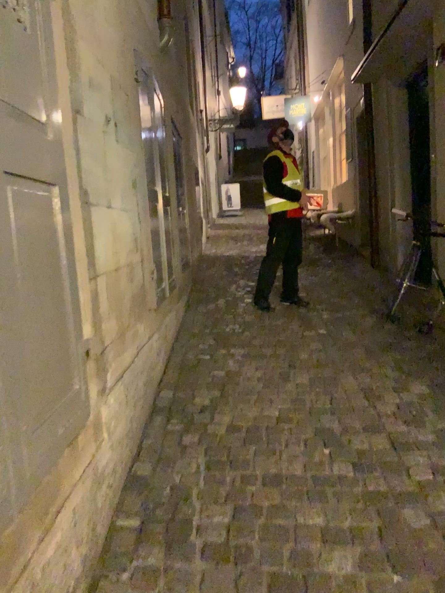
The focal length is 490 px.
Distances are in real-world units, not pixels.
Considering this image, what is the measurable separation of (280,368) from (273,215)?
1.89m

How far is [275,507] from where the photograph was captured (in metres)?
1.87

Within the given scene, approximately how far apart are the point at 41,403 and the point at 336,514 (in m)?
1.18

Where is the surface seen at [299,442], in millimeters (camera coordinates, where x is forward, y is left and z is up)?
(2342, -368, -724)

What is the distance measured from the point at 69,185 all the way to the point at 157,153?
2163mm

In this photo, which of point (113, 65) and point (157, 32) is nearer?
point (113, 65)

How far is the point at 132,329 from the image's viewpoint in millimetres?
2555

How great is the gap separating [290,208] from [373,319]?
1.30 meters

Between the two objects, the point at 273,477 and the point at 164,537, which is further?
the point at 273,477

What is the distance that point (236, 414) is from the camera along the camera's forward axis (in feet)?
8.66

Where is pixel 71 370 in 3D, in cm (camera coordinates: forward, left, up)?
(152, 46, -25)

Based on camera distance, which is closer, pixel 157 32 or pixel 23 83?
pixel 23 83

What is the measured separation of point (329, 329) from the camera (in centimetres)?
403

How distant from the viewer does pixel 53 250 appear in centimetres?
142

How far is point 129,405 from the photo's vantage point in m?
2.18

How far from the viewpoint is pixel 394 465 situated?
6.99ft

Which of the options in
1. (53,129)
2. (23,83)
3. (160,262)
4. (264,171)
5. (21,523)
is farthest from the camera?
(264,171)

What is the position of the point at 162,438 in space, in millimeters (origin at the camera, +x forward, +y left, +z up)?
(2398, 288, -718)

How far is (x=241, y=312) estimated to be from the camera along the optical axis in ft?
15.2

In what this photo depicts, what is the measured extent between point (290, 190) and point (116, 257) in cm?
274

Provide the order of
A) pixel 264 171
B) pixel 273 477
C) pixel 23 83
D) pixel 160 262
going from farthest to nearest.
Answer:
1. pixel 264 171
2. pixel 160 262
3. pixel 273 477
4. pixel 23 83

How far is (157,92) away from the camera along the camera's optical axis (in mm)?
3930

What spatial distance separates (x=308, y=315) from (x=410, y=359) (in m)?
1.29
